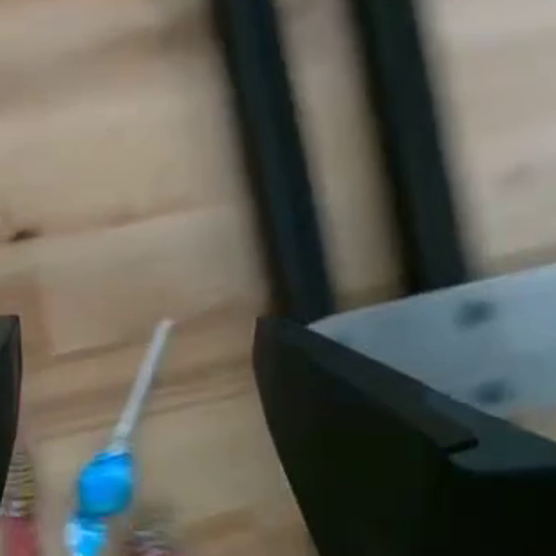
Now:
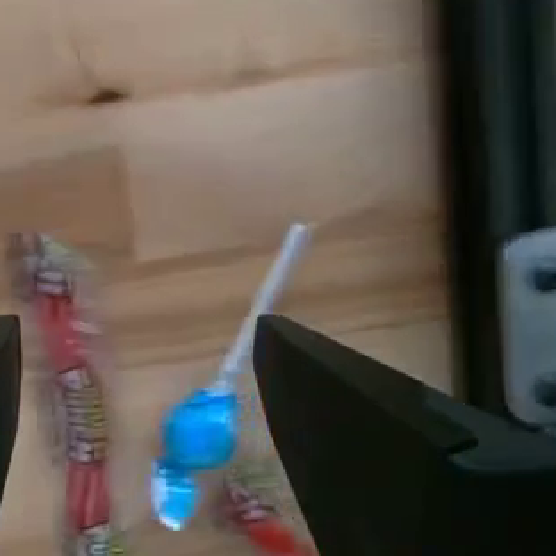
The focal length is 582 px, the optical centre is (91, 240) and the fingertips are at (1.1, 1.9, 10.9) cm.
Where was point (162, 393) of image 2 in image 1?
[73, 457]
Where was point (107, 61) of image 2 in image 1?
[24, 211]
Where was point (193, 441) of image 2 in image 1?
[98, 492]
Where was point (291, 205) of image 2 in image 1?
[158, 308]
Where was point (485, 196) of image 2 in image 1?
[289, 297]
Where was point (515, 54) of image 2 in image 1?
[294, 197]
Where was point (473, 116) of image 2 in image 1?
[273, 240]
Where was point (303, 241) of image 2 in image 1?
[169, 333]
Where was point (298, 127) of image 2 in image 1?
[159, 251]
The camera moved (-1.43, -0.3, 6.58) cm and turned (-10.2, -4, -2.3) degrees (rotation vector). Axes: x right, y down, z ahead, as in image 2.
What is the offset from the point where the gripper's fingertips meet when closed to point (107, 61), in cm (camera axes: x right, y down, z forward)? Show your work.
Match in image 1: (24, 211)
Lens distortion: small
With the camera's turn undone = (24, 211) rotated by (10.2, 4, 2.3) degrees = (67, 104)
Parallax in y = 104 - 61 = 43 px
Pixels from centre = 104 - 240 = -136 px
Depth = (focal length × move down - pixels from centre × move ahead) / parallax = (582 × (-0.3) - (-136) × 6.58) / 43 = (-174.6 - (-894.88)) / 43 = 720.28 / 43 = 16.8 cm
Right of the camera = (x - centre x) × depth / focal length = (107 - 91) × 16.8 / 582 = 0.5 cm
Down from the camera = (y - centre y) × depth / focal length = (61 - 240) × 16.8 / 582 = -5.2 cm
Offset = (right, down, depth) - fingertips = (0.5, -5.2, 16.8) - (1.1, 1.9, 10.9) = (-0.6, -7.1, 5.9) cm
Is that point where the fingertips would close? no
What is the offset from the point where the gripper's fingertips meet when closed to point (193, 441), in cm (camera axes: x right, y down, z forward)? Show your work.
Match in image 1: (98, 492)
Lens distortion: small
With the camera's turn undone = (98, 492) rotated by (10.2, 4, 2.3) degrees = (130, 378)
Parallax in x = 130 - 193 = -63 px
Pixels from centre = 130 - 91 = 39 px
Depth = (focal length × move right - pixels from centre × move ahead) / parallax = (582 × (-1.43) - 39 × 6.58) / (-63) = (-832.26 - 256.62) / (-63) = -1088.88 / (-63) = 17.3 cm
Right of the camera = (x - centre x) × depth / focal length = (193 - 91) × 17.3 / 582 = 3.0 cm
Down from the camera = (y - centre y) × depth / focal length = (441 - 240) × 17.3 / 582 = 6.0 cm
Offset = (right, down, depth) - fingertips = (3.0, 6.0, 17.3) - (1.1, 1.9, 10.9) = (1.9, 4.1, 6.4) cm
Is that point where the fingertips would close? no
